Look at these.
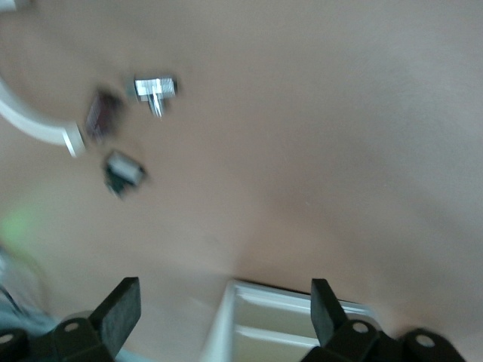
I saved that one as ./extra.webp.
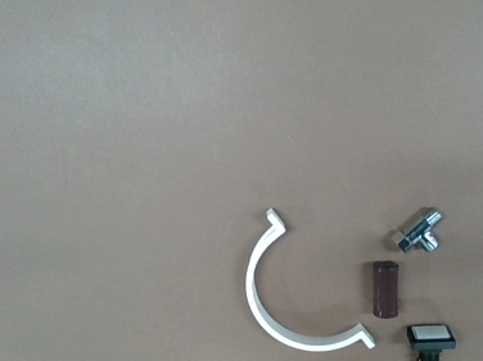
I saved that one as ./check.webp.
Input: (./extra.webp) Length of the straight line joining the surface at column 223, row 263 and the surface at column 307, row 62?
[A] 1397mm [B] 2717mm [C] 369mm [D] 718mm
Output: C
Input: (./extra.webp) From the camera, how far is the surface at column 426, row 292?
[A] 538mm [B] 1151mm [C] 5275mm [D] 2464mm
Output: A
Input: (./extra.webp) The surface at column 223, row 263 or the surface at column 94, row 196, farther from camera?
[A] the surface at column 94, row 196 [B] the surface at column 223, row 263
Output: B
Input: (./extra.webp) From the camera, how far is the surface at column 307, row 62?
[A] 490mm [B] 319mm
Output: B
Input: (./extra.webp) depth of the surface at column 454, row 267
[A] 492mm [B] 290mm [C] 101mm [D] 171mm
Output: A
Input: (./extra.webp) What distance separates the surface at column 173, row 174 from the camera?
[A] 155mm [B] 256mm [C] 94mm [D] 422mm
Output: D
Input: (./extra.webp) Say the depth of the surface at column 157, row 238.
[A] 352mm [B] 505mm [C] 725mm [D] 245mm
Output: B
